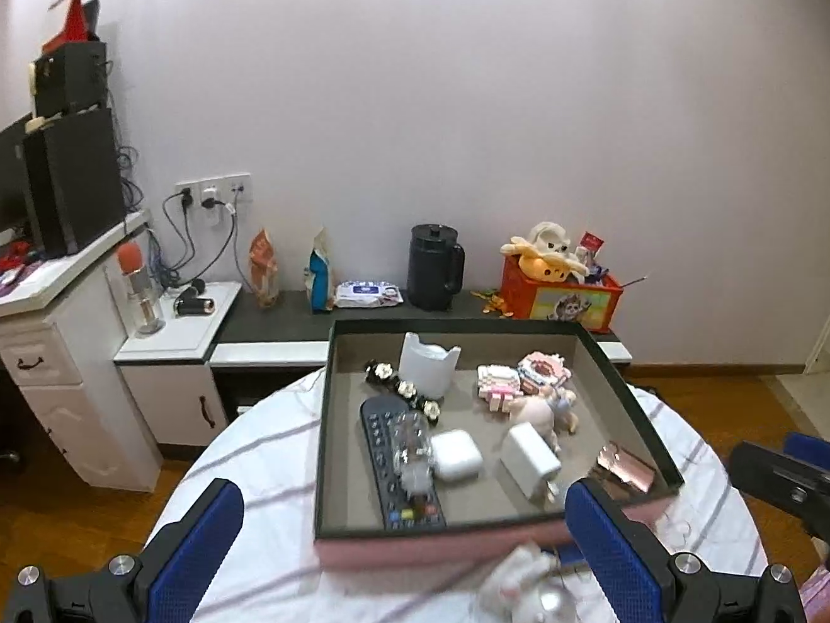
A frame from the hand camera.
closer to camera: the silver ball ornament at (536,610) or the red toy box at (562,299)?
The silver ball ornament is closest.
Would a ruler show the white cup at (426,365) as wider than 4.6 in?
no
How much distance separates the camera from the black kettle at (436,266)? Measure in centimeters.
It's roughly 103.1 cm from the lens.
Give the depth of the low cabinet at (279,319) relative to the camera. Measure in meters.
The depth is 1.052 m.
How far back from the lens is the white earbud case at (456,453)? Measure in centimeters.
I'd say 30.6 cm.
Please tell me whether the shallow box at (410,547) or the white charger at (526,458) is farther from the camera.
The white charger.
